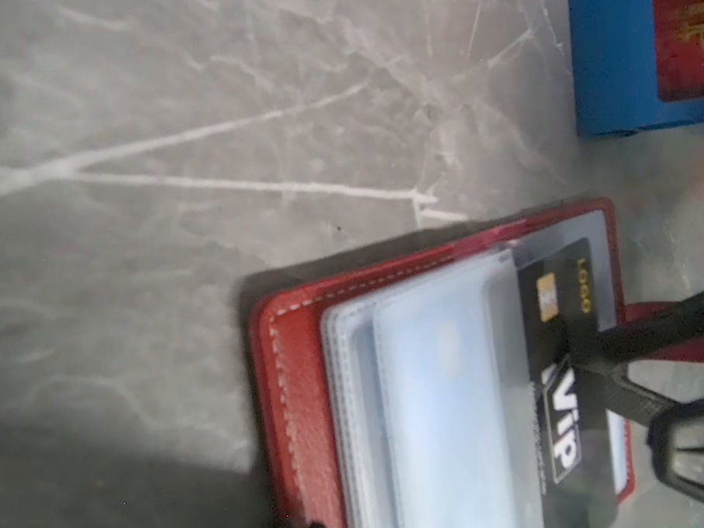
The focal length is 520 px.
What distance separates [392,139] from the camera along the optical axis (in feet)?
0.37

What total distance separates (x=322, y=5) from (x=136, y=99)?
0.142ft

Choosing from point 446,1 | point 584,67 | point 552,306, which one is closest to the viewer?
point 446,1

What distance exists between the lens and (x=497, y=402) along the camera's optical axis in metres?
0.13

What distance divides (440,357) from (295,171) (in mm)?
50

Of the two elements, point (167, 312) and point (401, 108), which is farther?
point (401, 108)

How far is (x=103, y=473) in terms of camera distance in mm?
72

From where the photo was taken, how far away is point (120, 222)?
0.07m

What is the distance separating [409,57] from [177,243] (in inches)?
2.70

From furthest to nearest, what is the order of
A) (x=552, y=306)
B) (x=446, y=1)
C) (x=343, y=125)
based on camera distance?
(x=552, y=306), (x=446, y=1), (x=343, y=125)

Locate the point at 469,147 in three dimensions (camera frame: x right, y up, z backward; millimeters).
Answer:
(29, 28, -134)

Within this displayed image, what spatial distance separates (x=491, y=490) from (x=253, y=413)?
2.67 inches

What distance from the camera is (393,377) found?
10.5cm

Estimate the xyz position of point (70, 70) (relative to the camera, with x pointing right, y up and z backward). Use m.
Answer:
(-0.039, 0.025, -0.068)

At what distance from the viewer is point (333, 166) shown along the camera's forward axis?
10.2 centimetres

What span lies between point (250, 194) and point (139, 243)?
21 mm

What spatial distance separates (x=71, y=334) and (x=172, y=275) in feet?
0.05

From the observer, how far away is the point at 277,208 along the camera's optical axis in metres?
0.09

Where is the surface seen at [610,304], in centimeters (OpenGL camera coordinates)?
(8.4, -1.2, -17.9)

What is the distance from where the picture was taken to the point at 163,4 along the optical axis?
0.254 ft

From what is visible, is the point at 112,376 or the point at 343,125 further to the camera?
the point at 343,125

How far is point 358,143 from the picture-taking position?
107 millimetres

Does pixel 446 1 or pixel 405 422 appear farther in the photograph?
pixel 446 1
